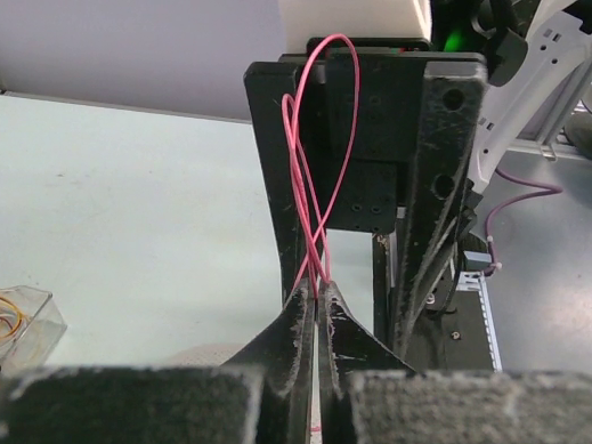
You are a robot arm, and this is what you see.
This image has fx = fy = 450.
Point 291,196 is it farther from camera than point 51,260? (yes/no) No
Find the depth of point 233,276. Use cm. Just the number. 57.6
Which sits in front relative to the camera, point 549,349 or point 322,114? point 322,114
